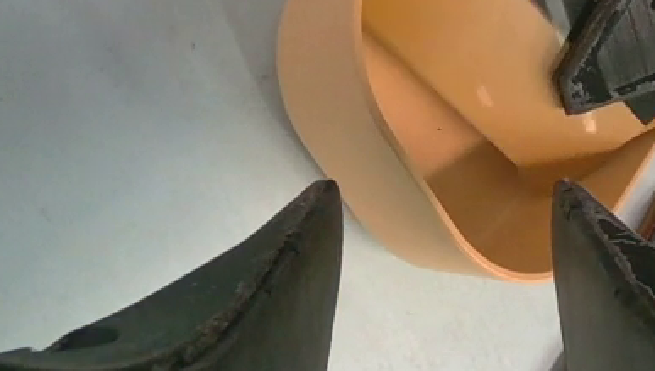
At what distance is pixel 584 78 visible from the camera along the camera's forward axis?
182 mm

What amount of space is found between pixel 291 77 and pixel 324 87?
0.045 ft

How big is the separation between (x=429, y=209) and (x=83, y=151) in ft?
0.244

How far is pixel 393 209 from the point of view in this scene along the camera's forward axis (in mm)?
169

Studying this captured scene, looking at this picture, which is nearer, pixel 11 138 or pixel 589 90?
pixel 11 138

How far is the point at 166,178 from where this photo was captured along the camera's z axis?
0.573ft

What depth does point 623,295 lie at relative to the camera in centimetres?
8.4

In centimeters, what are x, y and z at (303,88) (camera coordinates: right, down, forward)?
(-0.5, -2.2, 16.9)

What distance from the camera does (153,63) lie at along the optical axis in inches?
6.81

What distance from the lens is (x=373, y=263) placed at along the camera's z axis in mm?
203

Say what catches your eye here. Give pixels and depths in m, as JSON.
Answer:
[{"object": "tray", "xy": [315, 75], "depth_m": 0.163}]

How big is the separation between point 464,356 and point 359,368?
0.038 metres

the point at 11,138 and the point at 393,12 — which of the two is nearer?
the point at 11,138

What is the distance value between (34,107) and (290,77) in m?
0.053

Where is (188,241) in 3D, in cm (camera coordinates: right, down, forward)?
(-3.1, 1.2, 17.7)

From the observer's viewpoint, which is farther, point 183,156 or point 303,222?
point 183,156

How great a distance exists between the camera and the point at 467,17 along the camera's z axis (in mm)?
180

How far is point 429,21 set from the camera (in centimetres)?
18.2
